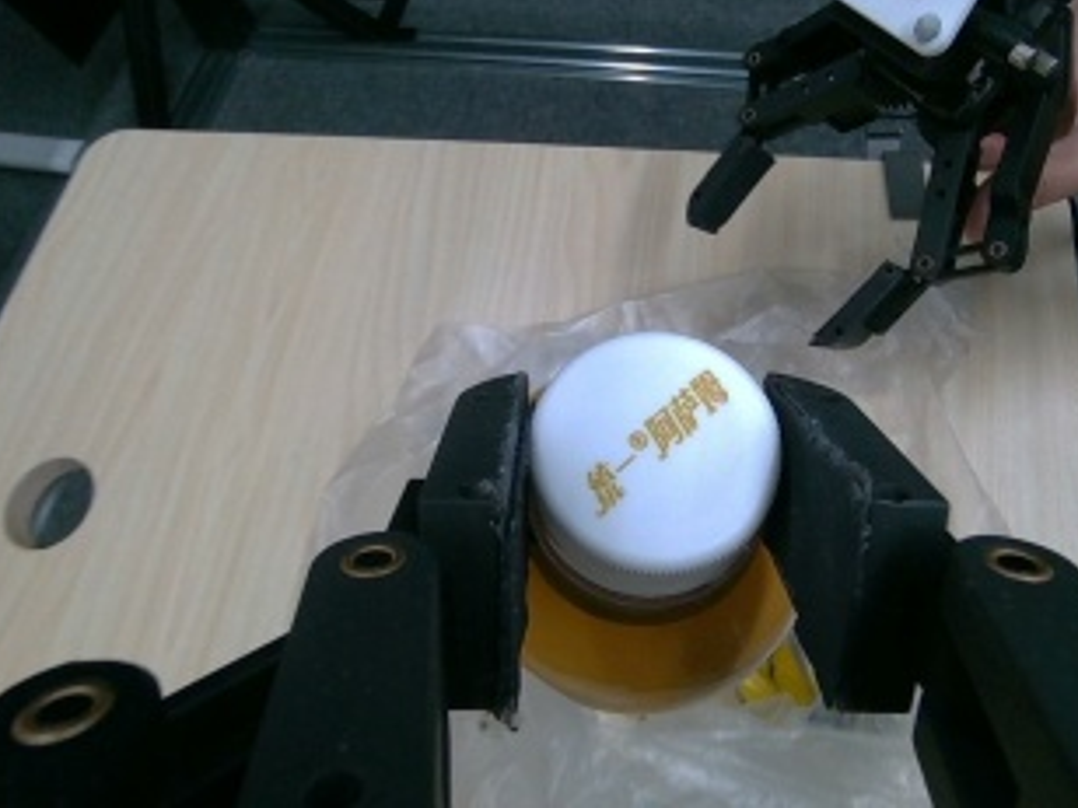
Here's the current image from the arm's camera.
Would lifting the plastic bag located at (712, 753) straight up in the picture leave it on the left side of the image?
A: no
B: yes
A
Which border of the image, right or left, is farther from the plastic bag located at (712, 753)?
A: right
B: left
B
